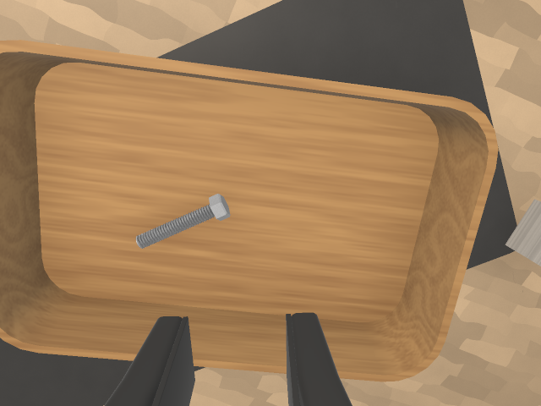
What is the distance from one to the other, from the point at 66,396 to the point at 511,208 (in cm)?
37.3

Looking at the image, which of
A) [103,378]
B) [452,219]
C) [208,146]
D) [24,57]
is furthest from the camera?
[103,378]

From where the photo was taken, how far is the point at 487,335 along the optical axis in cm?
29.6

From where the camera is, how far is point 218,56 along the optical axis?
23.3 cm

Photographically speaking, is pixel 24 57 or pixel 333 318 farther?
pixel 333 318

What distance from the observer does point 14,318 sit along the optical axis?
0.741 ft

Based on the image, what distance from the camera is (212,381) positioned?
11.86 inches

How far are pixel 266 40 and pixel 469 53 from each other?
0.130 metres

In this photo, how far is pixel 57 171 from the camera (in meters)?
0.247

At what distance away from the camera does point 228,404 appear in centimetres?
30.8

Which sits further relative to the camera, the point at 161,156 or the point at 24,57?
the point at 161,156

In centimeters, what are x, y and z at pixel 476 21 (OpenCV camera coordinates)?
(12.9, -11.4, 23.2)

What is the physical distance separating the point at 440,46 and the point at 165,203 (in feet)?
0.679

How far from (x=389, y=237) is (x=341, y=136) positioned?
0.267 feet

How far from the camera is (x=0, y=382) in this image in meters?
0.295

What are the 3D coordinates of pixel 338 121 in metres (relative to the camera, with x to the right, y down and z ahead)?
(0.045, -0.053, 0.243)

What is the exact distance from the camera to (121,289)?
0.272m
